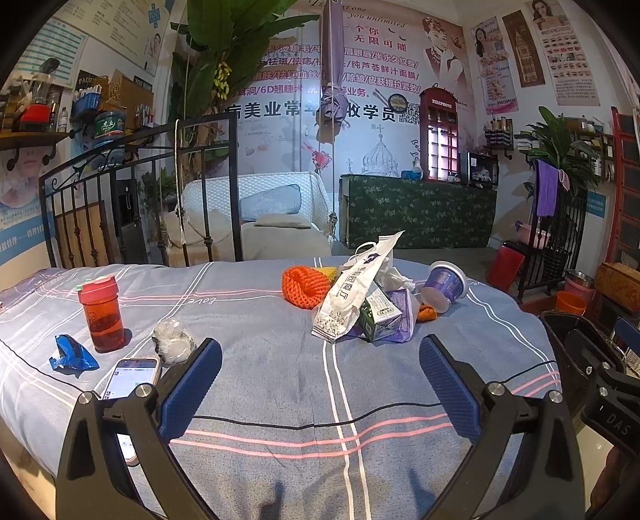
### Determine the distance from the green carton at (x=380, y=314) to the phone at (x=129, y=378).
A: 48.8 inches B: 7.9 inches C: 26.6 inches D: 14.5 inches
D

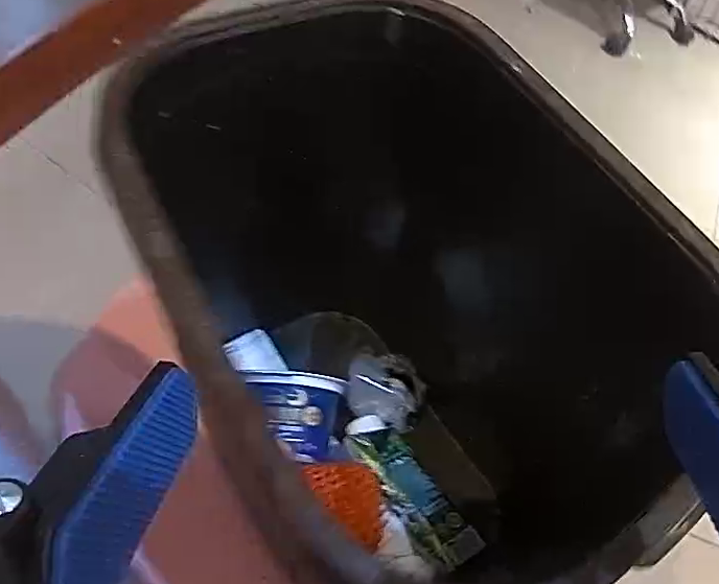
### Determine the distance from the green carton at (x=418, y=491) to the blue-and-white paper cup at (x=295, y=404).
A: 4.1 inches B: 2.4 inches C: 1.4 inches D: 0.8 inches
A

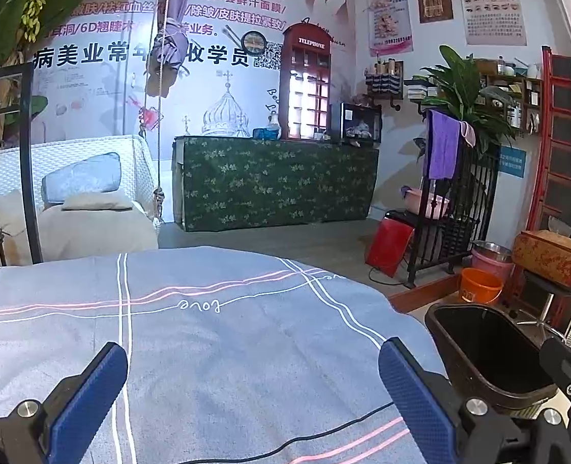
### Determine the distance from the blue-grey tablecloth at (x=232, y=349) to the surface at (x=121, y=71).
A: 12.1 inches B: 103.3 inches C: 50.6 inches D: 24.7 inches
B

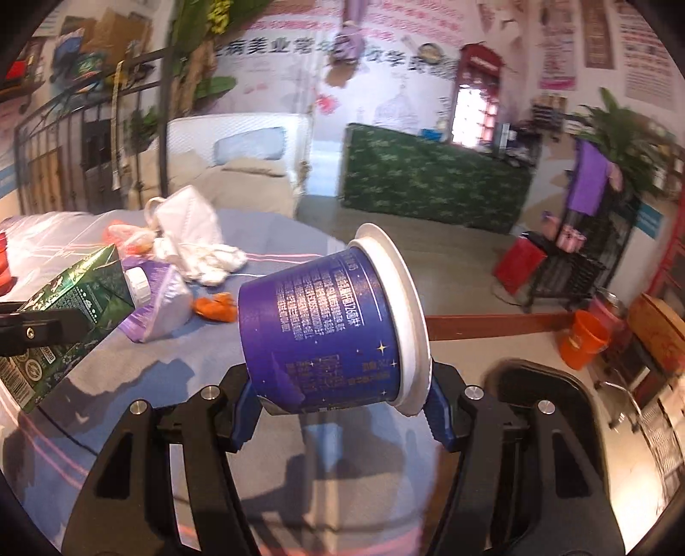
### Determine the distance from the surface at (x=162, y=391) to the surface at (x=532, y=90).
A: 139.0 inches B: 69.6 inches
A

